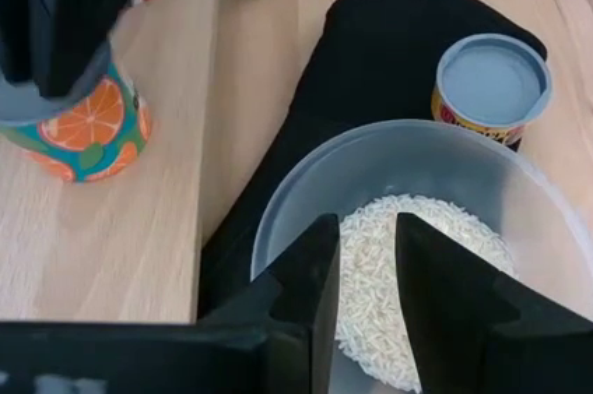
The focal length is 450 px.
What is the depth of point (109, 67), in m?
0.206
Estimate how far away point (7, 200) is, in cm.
23.1
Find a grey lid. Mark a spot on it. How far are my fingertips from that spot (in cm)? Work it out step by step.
Where the fingertips would meet: pixel (364, 230), depth ≈ 11.0 cm
Grey lid: pixel (491, 87), depth ≈ 26.7 cm
Forward = object depth − fingertip depth = 26.7 − 11.0 = 15.7 cm
Right of the fingertips ≈ 9.0 cm
Down from the fingertips ≈ -5.7 cm
Straight-line distance = √(forward² + right² + down²) = √(15.7² + 9.0² + (-5.7)²) = 19.0 cm
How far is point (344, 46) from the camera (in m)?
0.311
